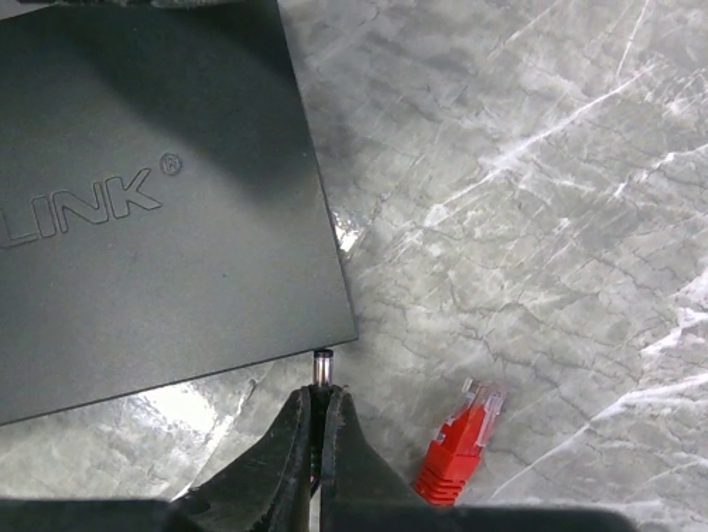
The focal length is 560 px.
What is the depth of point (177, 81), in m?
0.14
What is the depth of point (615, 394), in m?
0.16
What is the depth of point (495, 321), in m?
0.16
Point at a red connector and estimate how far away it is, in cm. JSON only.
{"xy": [458, 446], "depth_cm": 15.1}
